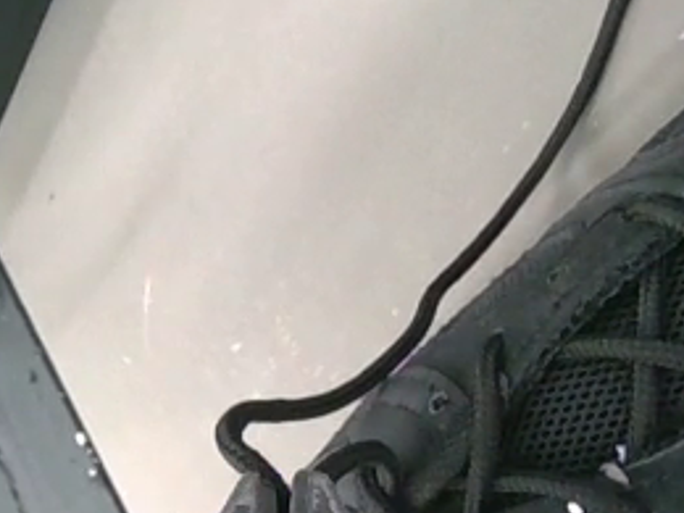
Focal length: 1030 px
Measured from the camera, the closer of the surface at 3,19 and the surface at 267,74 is the surface at 267,74.
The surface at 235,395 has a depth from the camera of 36cm.
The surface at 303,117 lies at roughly 33cm from the camera.
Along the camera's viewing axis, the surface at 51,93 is 42cm out.
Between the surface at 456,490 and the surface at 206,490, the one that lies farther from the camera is the surface at 206,490.
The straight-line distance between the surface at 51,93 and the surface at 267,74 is 12cm.
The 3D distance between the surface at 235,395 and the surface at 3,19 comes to 17cm.
